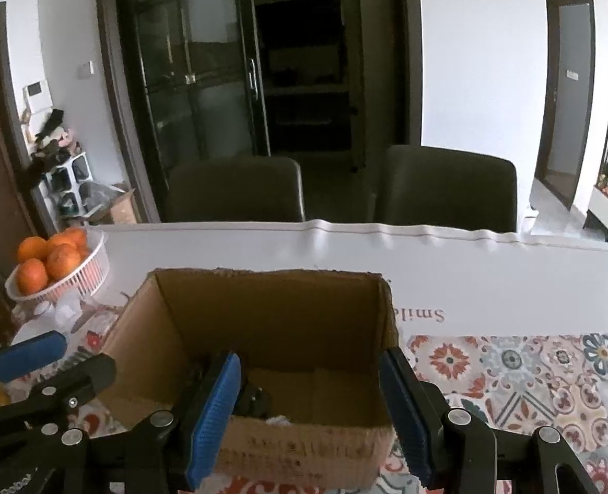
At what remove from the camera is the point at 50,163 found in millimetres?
1412

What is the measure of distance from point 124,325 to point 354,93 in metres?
1.544

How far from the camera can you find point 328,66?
4.646 ft

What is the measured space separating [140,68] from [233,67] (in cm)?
55.9

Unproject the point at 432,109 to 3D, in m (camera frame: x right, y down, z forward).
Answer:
(0.544, -0.601, 1.219)

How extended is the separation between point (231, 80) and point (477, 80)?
1.132 m

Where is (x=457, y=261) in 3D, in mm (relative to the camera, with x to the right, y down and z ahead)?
(274, 22, 530)

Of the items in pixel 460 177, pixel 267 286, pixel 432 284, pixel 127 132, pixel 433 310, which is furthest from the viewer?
pixel 127 132

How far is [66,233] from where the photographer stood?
0.547 m

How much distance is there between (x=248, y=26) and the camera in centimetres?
123.5

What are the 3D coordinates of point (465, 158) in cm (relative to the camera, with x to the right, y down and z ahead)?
(41.2, -23.4, 73.3)

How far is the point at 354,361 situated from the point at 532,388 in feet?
0.776

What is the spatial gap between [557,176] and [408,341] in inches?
138.68

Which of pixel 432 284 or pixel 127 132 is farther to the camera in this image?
pixel 127 132

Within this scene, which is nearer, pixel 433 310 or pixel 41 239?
pixel 433 310

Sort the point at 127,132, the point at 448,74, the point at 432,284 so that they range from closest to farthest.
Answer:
the point at 432,284
the point at 448,74
the point at 127,132

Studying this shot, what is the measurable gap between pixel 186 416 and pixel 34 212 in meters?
2.247

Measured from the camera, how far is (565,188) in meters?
2.416

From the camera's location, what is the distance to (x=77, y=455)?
2.03 inches

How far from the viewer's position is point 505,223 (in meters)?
0.712

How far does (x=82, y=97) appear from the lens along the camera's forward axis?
1414mm

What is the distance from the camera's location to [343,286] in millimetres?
277

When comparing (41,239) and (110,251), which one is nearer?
(41,239)
